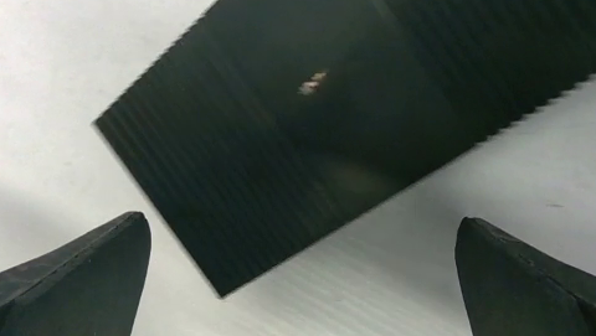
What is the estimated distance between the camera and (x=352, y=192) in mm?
134

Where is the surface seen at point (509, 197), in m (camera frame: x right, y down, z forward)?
(0.057, 0.008, 0.144)

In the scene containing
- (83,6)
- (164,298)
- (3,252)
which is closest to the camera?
(83,6)

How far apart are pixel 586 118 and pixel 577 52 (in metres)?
0.033

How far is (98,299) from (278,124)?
2.26 inches

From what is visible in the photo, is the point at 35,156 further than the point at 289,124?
Yes

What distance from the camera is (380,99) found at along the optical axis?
0.404ft

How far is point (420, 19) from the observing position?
11.4 cm

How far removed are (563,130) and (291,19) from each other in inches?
2.89

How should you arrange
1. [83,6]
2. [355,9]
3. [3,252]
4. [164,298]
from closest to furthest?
[355,9]
[83,6]
[164,298]
[3,252]

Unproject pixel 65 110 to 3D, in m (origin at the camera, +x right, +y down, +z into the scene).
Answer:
(-0.085, -0.021, 0.199)

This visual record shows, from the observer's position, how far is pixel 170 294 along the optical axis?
0.680 ft

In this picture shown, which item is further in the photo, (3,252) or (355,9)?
(3,252)

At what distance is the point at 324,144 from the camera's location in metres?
0.132

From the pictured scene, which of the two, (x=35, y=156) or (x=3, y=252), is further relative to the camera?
(x=3, y=252)

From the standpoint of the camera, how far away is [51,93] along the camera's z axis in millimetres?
199

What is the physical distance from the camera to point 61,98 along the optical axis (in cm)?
19.8

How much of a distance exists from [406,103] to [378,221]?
2.03 inches

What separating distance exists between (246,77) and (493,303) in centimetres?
7.9

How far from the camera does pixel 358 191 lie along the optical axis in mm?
133

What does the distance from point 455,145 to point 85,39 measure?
13.2cm

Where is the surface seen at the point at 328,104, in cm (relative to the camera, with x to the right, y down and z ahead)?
(0.7, -1.5, 12.8)

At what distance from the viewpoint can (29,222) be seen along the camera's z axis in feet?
0.745
